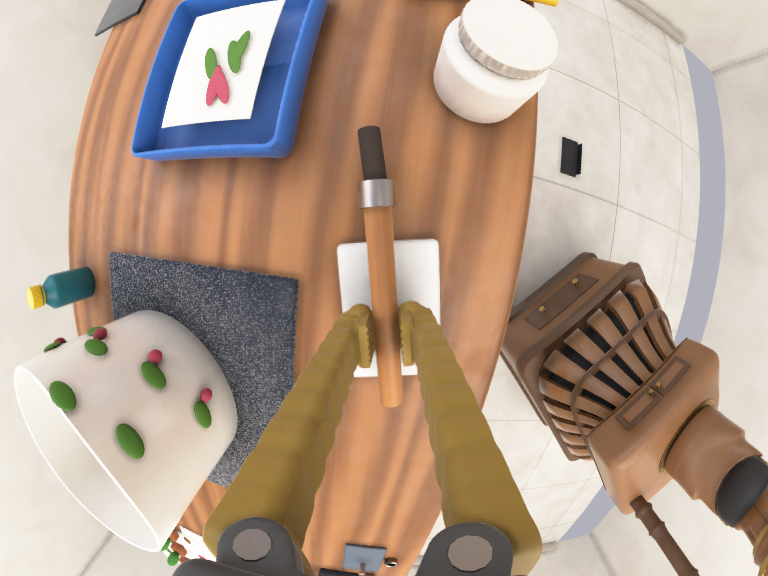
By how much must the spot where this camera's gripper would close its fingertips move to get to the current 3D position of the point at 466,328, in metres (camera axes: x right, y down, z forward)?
(0.078, 0.007, 0.045)

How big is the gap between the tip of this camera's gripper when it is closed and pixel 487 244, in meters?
0.122

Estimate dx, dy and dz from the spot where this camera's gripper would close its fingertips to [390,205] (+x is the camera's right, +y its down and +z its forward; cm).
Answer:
(0.2, -9.0, -3.1)

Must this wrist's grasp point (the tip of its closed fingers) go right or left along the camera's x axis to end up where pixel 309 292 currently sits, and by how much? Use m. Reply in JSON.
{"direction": "left", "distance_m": 0.072}

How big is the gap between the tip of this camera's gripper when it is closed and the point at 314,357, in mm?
89

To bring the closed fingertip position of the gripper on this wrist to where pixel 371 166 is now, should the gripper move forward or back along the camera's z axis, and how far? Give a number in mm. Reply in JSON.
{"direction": "back", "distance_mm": 35}

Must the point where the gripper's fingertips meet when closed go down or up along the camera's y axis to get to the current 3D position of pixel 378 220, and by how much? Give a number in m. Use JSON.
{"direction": "up", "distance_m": 0.080}

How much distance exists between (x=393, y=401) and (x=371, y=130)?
8.31 inches

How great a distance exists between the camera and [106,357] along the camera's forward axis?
169 mm

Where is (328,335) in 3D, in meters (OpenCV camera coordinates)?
(-0.035, 0.030, 0.185)

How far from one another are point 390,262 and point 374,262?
0.038 feet

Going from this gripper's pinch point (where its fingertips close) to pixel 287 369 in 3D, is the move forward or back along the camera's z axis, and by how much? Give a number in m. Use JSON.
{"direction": "forward", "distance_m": 0.051}

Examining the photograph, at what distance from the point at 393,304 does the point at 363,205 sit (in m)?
0.075

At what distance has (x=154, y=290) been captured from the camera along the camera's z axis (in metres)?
0.271

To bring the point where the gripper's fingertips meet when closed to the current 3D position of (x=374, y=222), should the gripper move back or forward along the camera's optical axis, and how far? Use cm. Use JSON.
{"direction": "back", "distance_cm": 2.8}

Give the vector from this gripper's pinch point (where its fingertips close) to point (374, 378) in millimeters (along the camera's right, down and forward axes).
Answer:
(-12, 59, 59)

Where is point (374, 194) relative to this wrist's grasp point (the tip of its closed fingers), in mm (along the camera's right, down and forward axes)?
(-9, -96, -36)

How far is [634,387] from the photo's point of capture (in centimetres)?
49.9

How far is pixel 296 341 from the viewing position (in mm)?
285

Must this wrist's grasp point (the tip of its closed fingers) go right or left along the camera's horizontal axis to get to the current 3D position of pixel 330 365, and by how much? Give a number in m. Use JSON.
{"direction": "left", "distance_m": 0.029}
